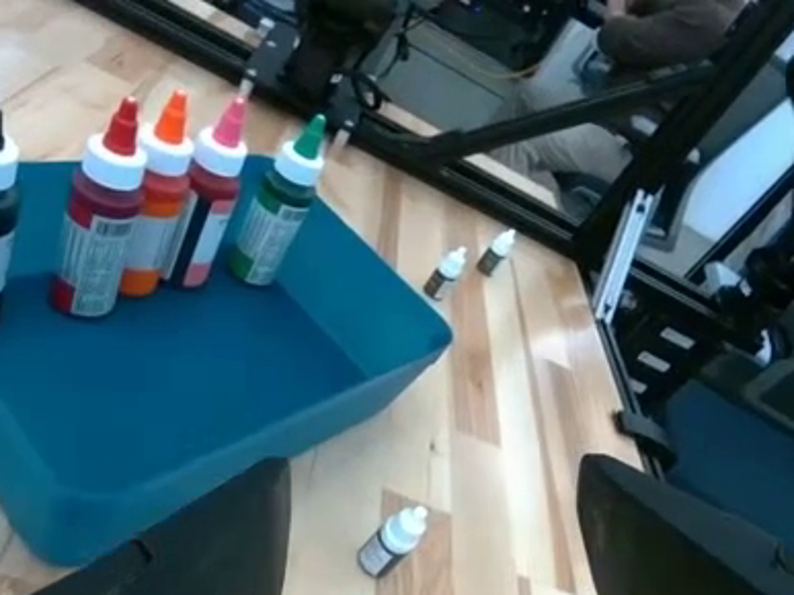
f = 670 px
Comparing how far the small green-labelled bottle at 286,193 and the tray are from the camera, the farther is the small green-labelled bottle.
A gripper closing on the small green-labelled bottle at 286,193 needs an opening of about 31 millimetres.
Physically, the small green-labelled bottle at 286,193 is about 117 millimetres in length.
